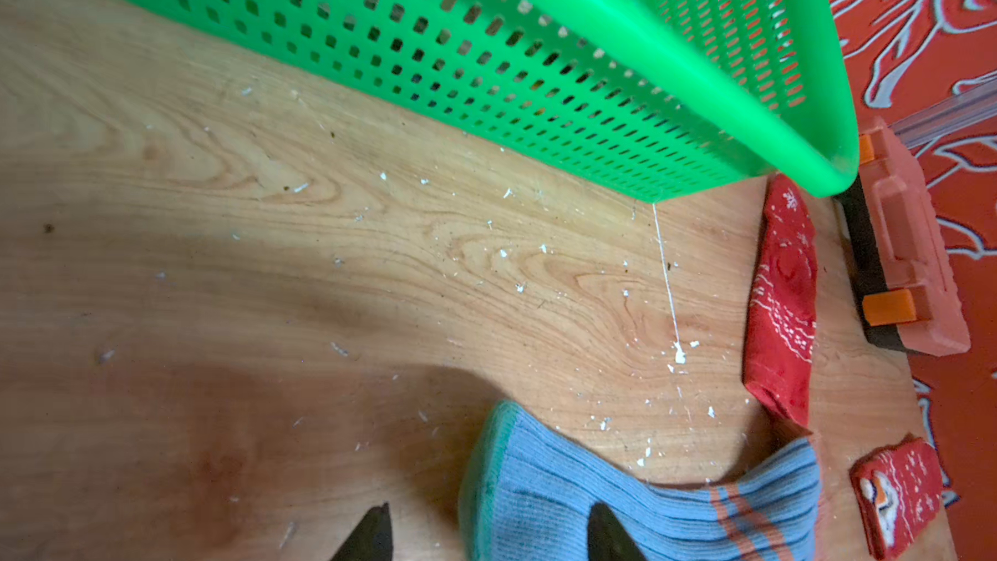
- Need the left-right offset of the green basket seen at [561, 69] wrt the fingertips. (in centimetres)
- Right 2.6 cm.
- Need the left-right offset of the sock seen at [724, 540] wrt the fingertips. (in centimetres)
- Right 13.6 cm.
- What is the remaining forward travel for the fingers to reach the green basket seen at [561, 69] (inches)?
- 3.4 in.
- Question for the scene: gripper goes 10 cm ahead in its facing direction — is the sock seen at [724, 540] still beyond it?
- No.
